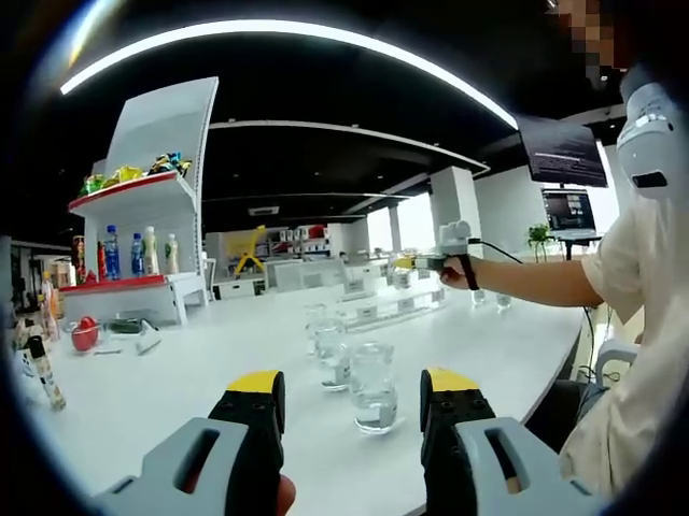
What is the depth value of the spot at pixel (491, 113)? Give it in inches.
81.7 in

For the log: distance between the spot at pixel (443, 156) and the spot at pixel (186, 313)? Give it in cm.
477.9 cm

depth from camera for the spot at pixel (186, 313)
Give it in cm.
76.5 cm

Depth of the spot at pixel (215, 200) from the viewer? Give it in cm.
448.9 cm

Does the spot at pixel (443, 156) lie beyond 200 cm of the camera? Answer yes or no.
yes

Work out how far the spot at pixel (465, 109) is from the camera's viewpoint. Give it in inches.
98.3 in

